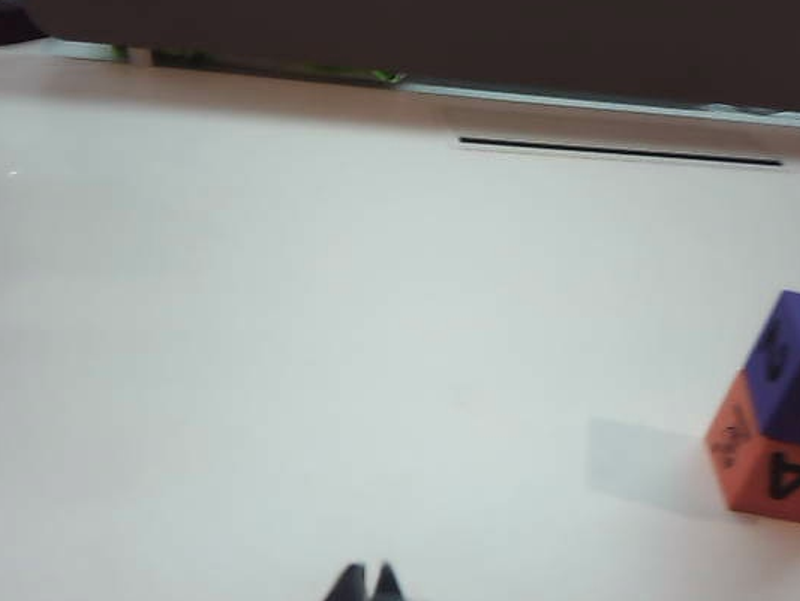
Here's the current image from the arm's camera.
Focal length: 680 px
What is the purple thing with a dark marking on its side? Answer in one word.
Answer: Block
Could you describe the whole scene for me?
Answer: A mostly bare white surface fills the view, with a purple block stacked on an orange-red one at the right edge. A thin black line runs near the top right, below a dark band across the top of the picture. Two dark gripper tips poke in at the bottom.
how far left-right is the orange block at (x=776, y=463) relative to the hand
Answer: Right by 16.7 cm.
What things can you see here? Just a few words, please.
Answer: Two stacked blocks, a white surface, gripper tips
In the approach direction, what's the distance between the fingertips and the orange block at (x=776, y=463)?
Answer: 18.5 cm.
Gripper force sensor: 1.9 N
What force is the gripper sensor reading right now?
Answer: The gripper force sensor reads 1.9 N.
